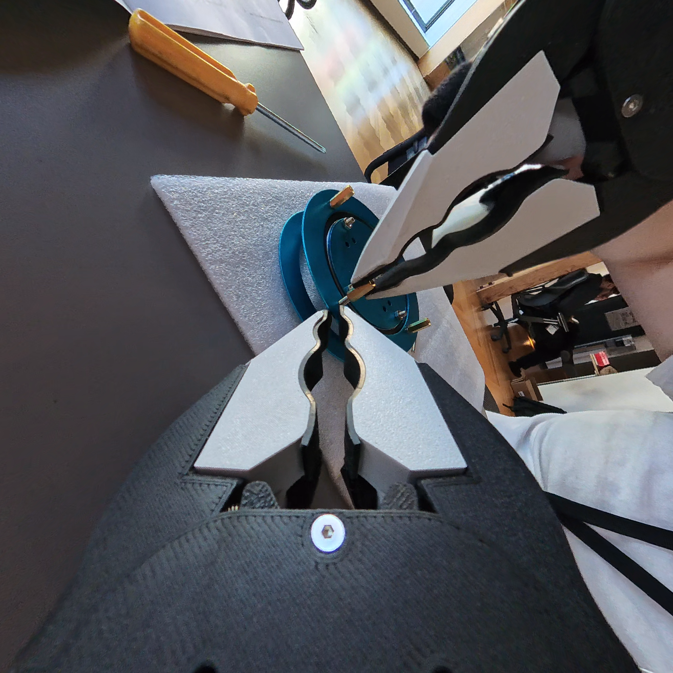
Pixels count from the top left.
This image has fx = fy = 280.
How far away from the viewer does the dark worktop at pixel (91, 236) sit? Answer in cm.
about 10.6 cm
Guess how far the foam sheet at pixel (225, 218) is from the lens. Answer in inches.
about 6.0 in
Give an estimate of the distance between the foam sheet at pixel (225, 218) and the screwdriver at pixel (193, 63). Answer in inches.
about 3.6 in
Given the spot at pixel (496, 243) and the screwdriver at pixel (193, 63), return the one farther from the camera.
the screwdriver at pixel (193, 63)
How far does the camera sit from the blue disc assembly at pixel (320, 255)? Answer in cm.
about 15.7 cm
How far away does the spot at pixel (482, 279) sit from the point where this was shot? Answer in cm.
about 388.7 cm
